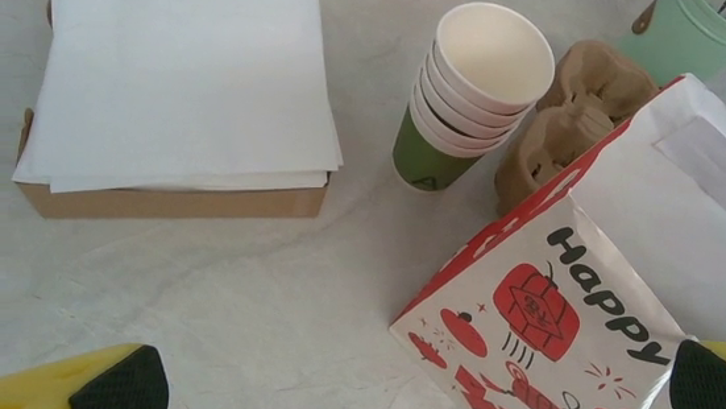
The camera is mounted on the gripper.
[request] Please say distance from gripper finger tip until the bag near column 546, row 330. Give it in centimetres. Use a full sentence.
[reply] The distance from the fingertips to the bag is 17.6 centimetres.
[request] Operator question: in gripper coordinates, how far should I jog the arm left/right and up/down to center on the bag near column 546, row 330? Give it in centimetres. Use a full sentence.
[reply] The in-plane displacement from the gripper axis to the bag near column 546, row 330 amounts to 6.4 centimetres right and 10.6 centimetres down.
